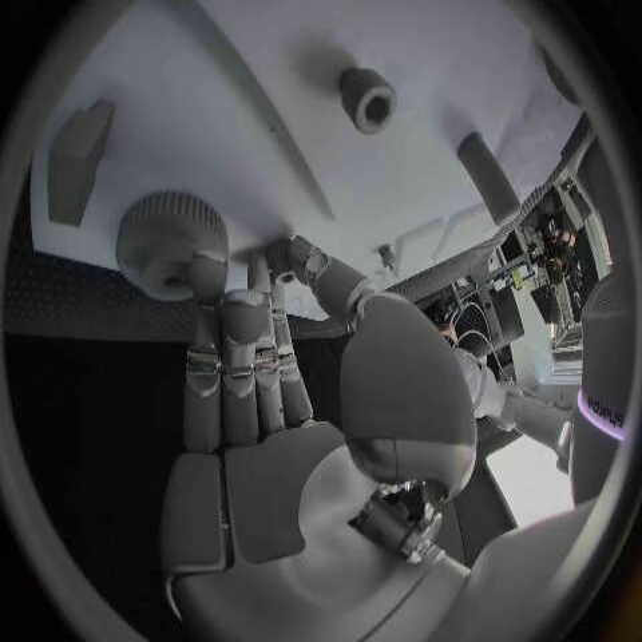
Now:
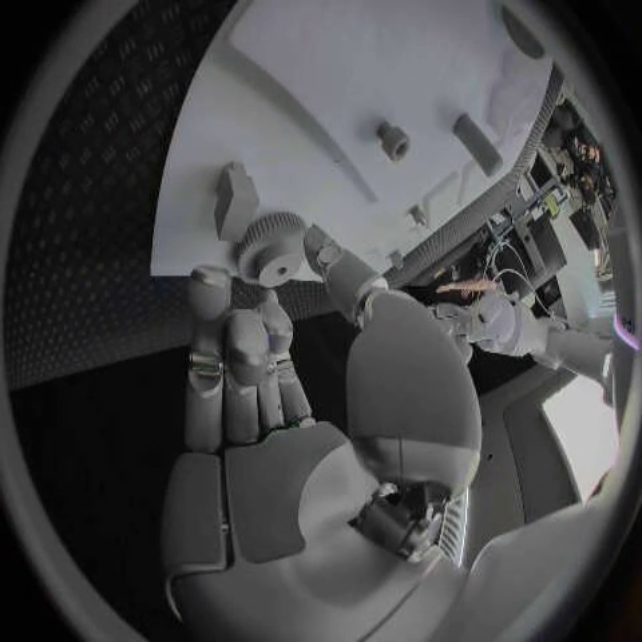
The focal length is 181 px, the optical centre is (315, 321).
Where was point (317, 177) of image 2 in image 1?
[237, 147]
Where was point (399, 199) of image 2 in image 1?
[367, 230]
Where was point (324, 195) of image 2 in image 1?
[250, 184]
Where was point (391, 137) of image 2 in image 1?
[358, 81]
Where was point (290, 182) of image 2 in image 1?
[192, 145]
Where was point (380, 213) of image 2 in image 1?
[339, 239]
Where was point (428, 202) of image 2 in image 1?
[402, 246]
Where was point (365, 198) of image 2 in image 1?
[318, 209]
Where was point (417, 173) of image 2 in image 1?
[397, 198]
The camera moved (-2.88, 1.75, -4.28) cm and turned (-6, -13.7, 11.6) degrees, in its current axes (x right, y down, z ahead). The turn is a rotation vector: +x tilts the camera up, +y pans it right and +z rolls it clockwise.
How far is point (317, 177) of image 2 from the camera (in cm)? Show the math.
Same point in image 1: (237, 147)
Lens distortion: too large to triangulate
Depth: about 9.7 cm
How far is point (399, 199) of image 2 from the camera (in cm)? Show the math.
Same point in image 1: (367, 230)
Lens distortion: too large to triangulate
Depth: about 15.4 cm
